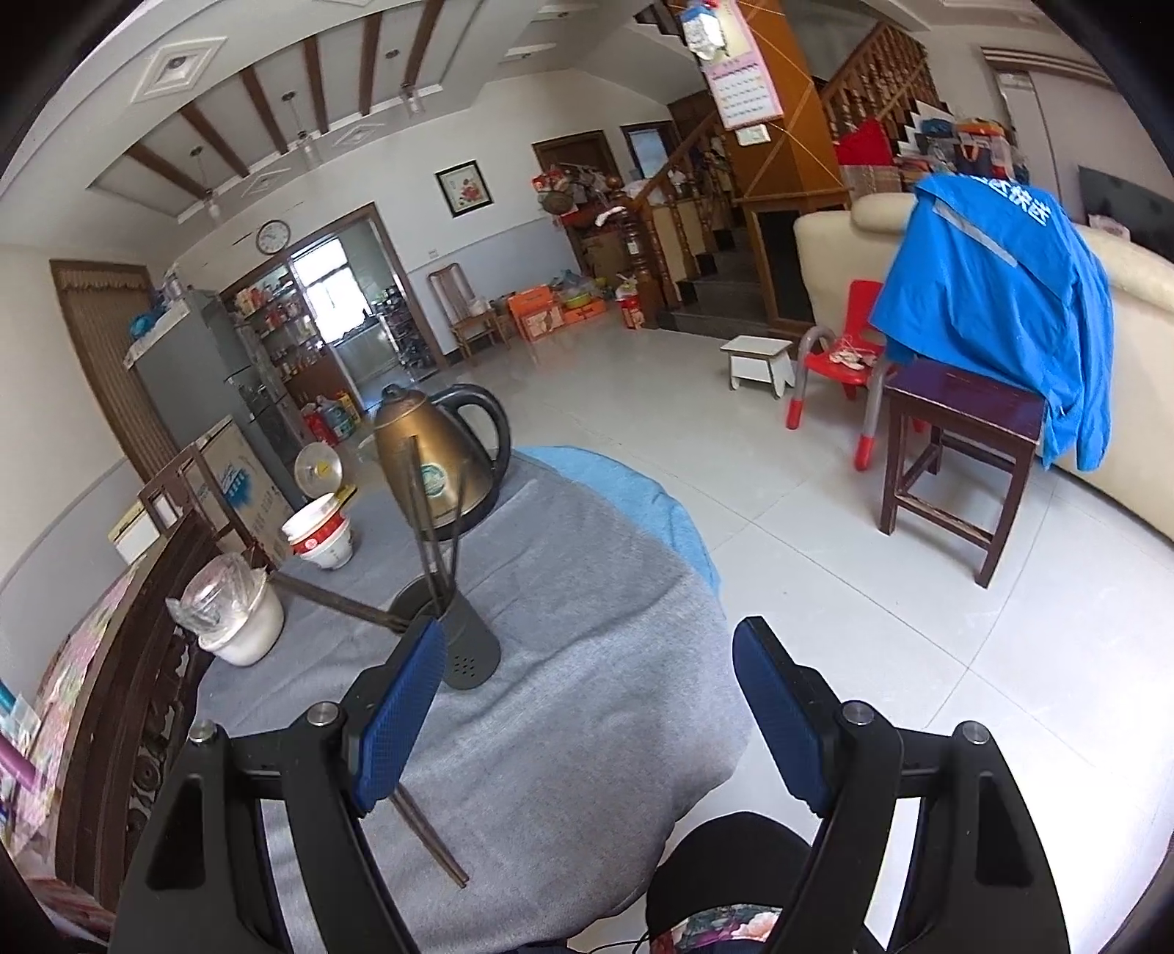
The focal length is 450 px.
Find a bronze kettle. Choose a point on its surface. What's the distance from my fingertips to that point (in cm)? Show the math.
Where the fingertips would meet: at (584, 621), depth ≈ 13.1 cm
Bronze kettle: at (450, 445), depth ≈ 62.6 cm
Forward = object depth − fingertip depth = 62.6 − 13.1 = 49.5 cm
Right of the fingertips ≈ -19.4 cm
Down from the fingertips ≈ -11.9 cm
Straight-line distance = √(forward² + right² + down²) = √(49.5² + (-19.4)² + (-11.9)²) = 54.5 cm
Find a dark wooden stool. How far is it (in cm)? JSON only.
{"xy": [915, 398], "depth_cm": 77.4}
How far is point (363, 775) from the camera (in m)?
0.062
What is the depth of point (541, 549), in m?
0.573
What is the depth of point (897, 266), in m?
0.845
